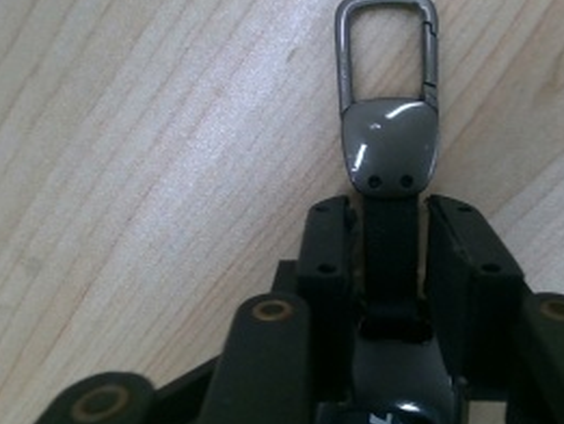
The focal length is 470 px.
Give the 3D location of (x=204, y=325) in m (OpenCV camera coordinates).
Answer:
(-0.020, 0.030, 0.127)

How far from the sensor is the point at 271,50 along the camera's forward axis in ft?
0.342

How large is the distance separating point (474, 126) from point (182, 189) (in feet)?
0.229

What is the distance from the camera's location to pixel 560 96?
0.314 ft

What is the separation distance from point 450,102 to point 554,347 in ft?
0.197

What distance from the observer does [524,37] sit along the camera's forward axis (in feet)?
0.308

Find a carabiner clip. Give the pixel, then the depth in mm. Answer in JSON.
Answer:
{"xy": [385, 81], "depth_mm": 101}

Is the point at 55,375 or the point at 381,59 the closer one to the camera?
the point at 381,59

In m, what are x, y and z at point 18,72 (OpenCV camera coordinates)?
(-0.060, -0.032, 0.115)

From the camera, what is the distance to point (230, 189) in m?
0.115

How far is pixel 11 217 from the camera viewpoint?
0.127 m

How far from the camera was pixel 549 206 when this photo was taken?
10.3 centimetres

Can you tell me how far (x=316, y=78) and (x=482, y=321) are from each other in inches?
2.46

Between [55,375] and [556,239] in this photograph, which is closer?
[556,239]

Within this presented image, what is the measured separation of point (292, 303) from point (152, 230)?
61mm

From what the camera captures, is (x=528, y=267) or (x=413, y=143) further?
(x=528, y=267)

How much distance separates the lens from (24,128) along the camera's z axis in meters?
0.119

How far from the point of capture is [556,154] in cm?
9.9
